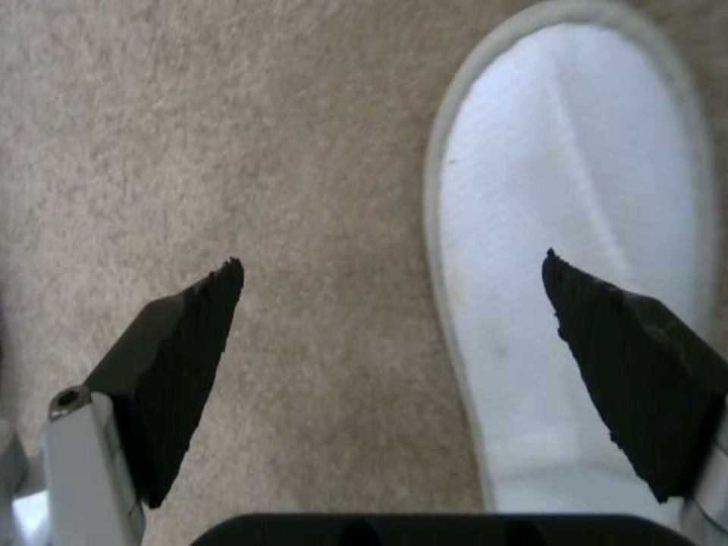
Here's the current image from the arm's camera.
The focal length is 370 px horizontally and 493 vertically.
From the viewpoint of this photo, pixel column 187, row 422 is 0.091 metres away.
In the real scene, pixel column 187, row 422 and pixel column 639, row 208 are separated by 0.165 metres, point to point.
The distance from pixel column 537, row 277 to pixel column 163, row 380 is 0.138 metres.
The camera's distance to pixel column 58, row 312 comes out to 0.301 metres.
The nearer to the camera, of pixel column 622, row 95 and pixel column 327, row 410, is pixel column 622, row 95.
Pixel column 163, row 380 appears at a camera distance of 0.081 metres.
